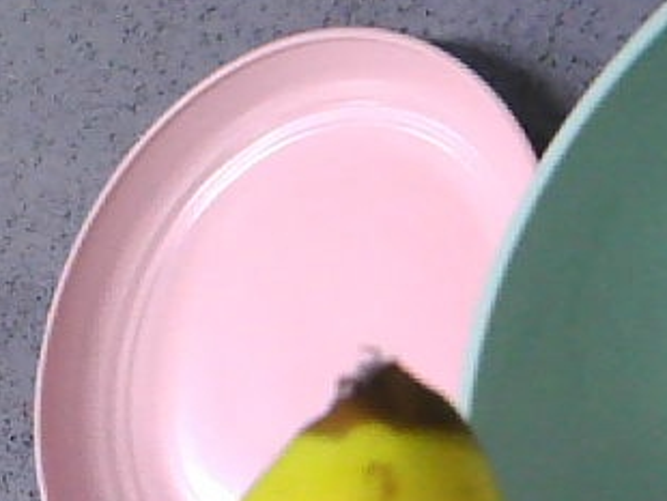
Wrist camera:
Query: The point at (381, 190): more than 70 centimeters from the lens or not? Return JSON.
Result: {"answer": false}
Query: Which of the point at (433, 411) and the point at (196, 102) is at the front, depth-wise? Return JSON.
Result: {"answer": "point at (433, 411)"}
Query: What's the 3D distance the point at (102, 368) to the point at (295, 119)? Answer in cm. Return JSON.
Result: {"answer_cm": 10.9}
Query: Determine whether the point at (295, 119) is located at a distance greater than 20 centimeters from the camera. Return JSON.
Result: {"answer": true}
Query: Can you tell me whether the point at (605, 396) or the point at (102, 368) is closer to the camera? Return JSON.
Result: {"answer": "point at (605, 396)"}
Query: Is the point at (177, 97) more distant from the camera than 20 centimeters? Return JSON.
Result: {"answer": true}
